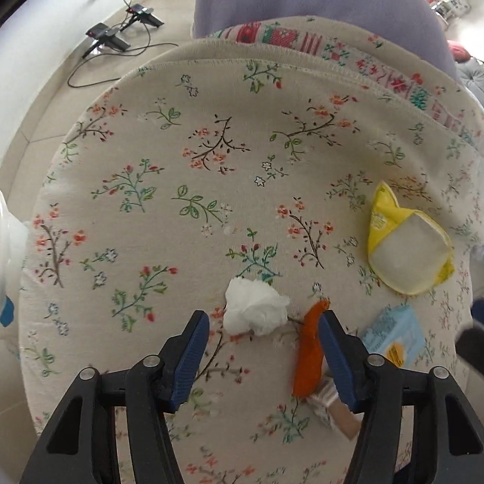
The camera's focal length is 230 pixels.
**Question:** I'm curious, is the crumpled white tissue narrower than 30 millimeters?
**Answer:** no

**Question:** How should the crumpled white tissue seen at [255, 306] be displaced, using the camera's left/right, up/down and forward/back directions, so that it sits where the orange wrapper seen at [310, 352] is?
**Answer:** right: 40 millimeters, down: 39 millimeters, forward: 12 millimeters

